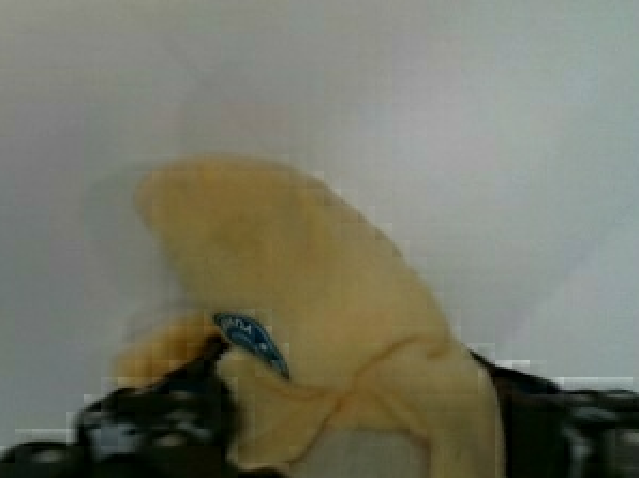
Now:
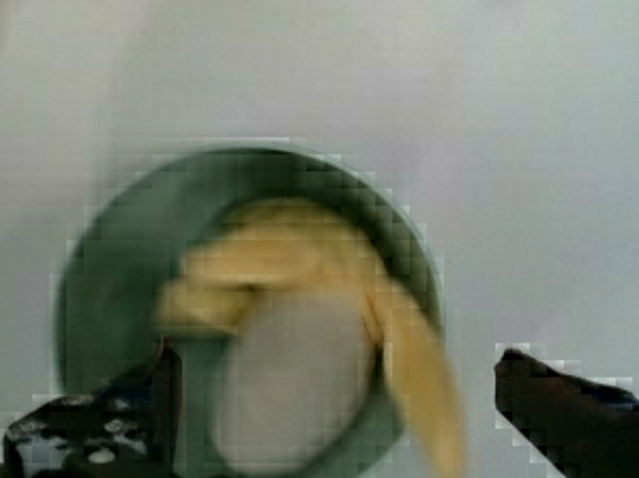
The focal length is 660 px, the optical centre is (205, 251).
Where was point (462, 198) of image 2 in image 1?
out of view
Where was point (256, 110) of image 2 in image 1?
out of view
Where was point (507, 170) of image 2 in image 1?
out of view
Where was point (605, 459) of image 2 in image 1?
on the gripper
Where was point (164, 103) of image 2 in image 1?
out of view
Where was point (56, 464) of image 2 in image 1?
on the gripper
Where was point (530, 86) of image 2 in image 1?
out of view
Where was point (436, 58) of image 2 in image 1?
out of view
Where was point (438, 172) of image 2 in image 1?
out of view
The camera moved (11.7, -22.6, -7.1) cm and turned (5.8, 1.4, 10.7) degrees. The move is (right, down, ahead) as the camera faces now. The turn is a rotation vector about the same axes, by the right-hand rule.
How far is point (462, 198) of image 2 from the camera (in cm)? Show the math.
In image 1: out of view, so can't triangulate
Depth by eye ≈ 27.2 cm
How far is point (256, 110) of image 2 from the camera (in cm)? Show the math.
In image 1: out of view, so can't triangulate
Depth by eye ≈ 28.2 cm
